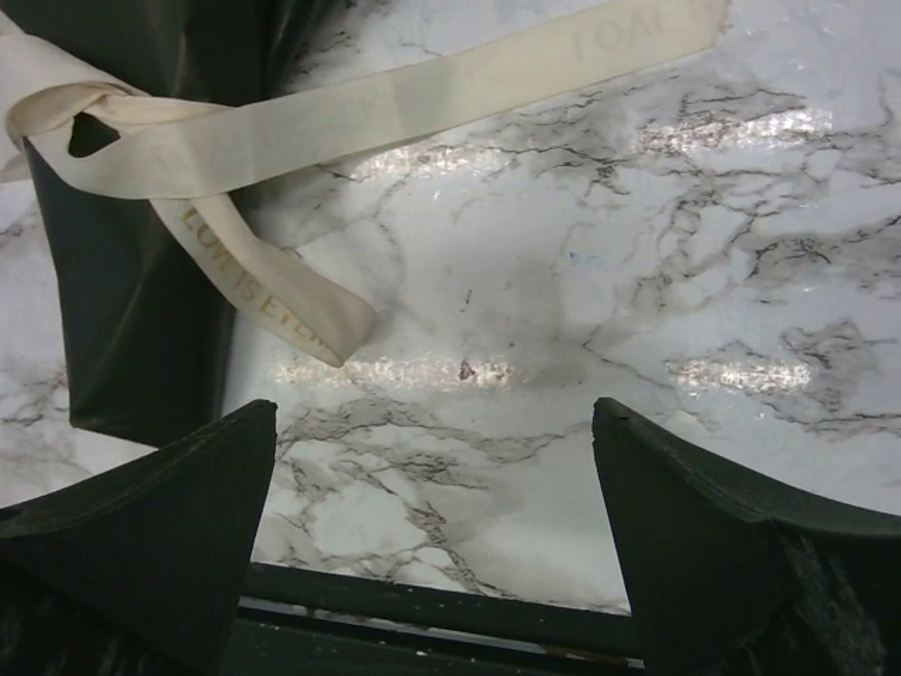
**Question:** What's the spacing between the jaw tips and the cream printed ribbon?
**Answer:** 12.5 cm

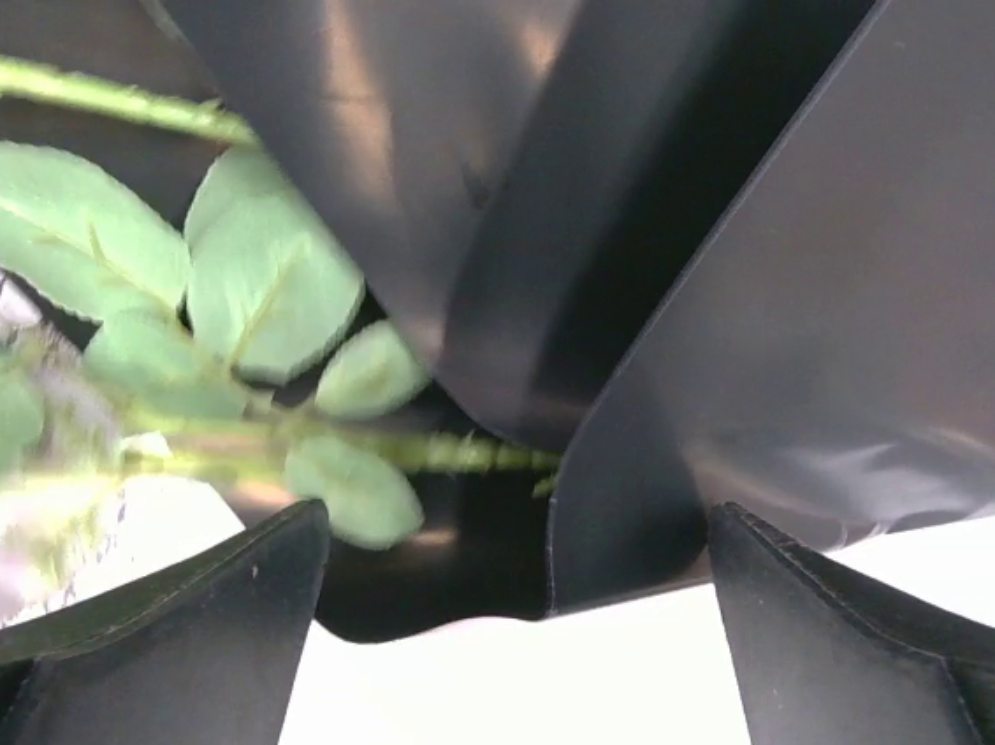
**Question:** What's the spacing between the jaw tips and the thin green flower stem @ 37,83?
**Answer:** 11.8 cm

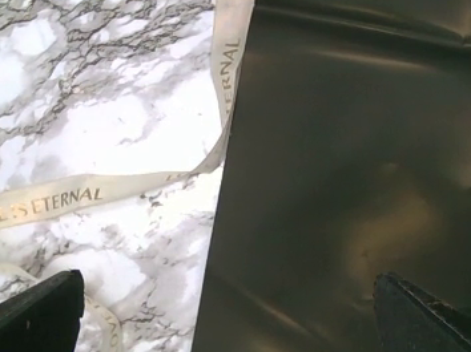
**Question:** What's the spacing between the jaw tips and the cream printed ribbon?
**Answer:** 25.3 cm

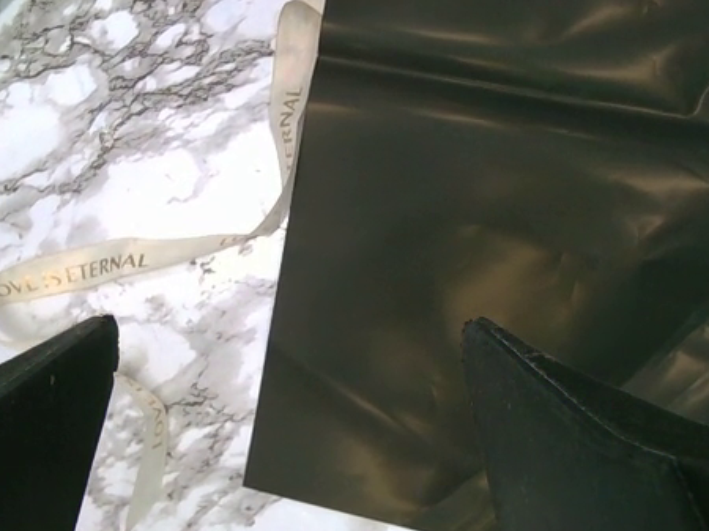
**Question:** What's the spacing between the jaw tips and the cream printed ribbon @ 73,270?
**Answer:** 27.0 cm

